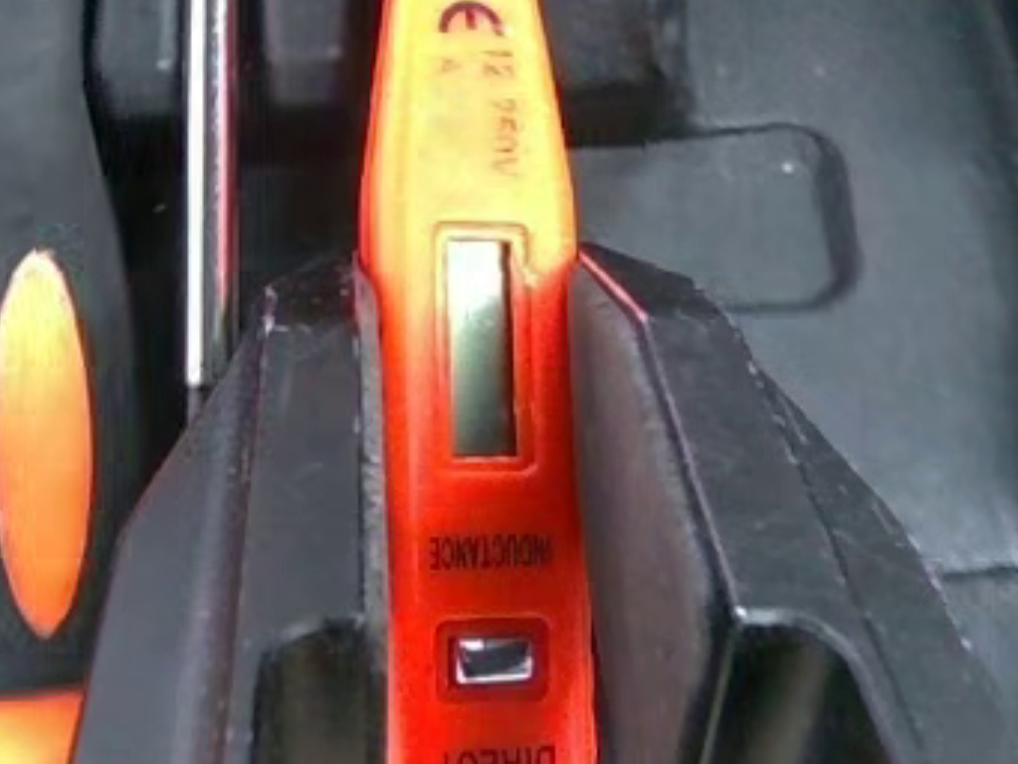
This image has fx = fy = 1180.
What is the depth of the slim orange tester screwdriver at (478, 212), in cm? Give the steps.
True size ~ 1.7 cm
Edges: (364, 216), (575, 210)
Apparent size = sqrt((575 - 364)**2 + (216 - 210)**2) = 211 px
Distance = focal length * true size / apparent size = 1180 * 1.7 / 211 = 9.5 cm
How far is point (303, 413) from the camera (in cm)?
7.5
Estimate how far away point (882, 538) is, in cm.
6.5
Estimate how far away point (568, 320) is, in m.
0.093
